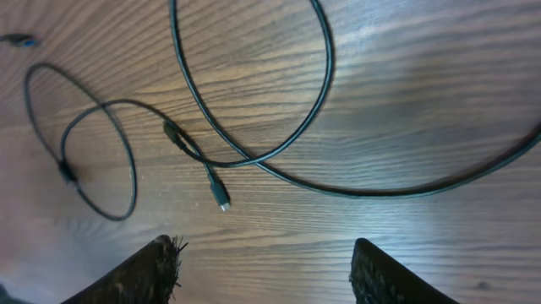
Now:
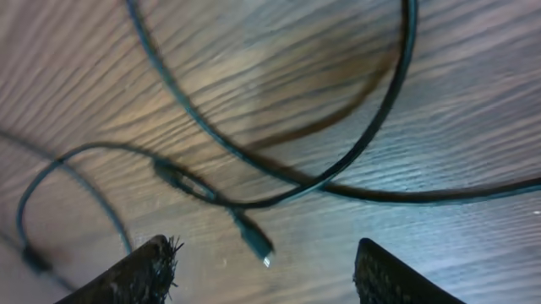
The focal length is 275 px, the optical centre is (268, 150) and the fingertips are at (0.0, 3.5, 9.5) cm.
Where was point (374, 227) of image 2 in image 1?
[294, 202]
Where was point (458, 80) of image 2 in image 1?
[356, 120]
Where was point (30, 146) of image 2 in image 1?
[85, 90]
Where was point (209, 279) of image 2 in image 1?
[184, 215]
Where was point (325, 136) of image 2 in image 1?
[275, 133]
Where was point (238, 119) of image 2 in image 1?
[224, 109]
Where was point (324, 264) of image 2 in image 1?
[261, 220]
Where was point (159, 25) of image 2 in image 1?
[188, 37]
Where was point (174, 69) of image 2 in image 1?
[191, 66]
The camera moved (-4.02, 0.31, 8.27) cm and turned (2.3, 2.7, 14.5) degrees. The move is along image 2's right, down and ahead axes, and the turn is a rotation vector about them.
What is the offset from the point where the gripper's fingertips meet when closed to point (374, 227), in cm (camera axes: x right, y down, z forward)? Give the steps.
In image 1: (294, 202)
Lens distortion: small
Corrected for the turn = (294, 202) rotated by (-2.3, -2.7, -14.5) degrees = (295, 207)
Parallax in x = 295 - 374 = -79 px
Pixels from centre = 295 - 268 = 27 px
Depth = (focal length * move right - pixels from centre * move ahead) / parallax = (275 * (-4.02) - 27 * 8.27) / (-79) = (-1105.5 - 223.29) / (-79) = -1328.79 / (-79) = 16.8 cm
Right of the camera = (x - centre x) * depth / focal length = (374 - 268) * 16.8 / 275 = 6.5 cm
Down from the camera = (y - centre y) * depth / focal length = (227 - 150) * 16.8 / 275 = 4.7 cm
Offset = (right, down, depth) - fingertips = (6.5, 4.7, 16.8) - (0.0, 3.5, 9.5) = (6.5, 1.2, 7.3) cm
Is that point where the fingertips would close? no
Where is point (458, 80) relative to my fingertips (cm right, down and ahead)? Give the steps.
In image 1: (356, 120)
Lens distortion: small
Corrected for the turn = (356, 120) rotated by (-2.3, -2.7, -14.5) degrees = (333, 112)
Parallax in x = 333 - 458 = -125 px
Pixels from centre = 333 - 268 = 65 px
Depth = (focal length * move right - pixels from centre * move ahead) / parallax = (275 * (-4.02) - 65 * 8.27) / (-125) = (-1105.5 - 537.55) / (-125) = -1643.05 / (-125) = 13.1 cm
Right of the camera: about 9.2 cm
Down from the camera: about -3.4 cm
Offset = (right, down, depth) - fingertips = (9.2, -3.4, 13.1) - (0.0, 3.5, 9.5) = (9.2, -6.9, 3.6) cm
Is that point where the fingertips would close? no
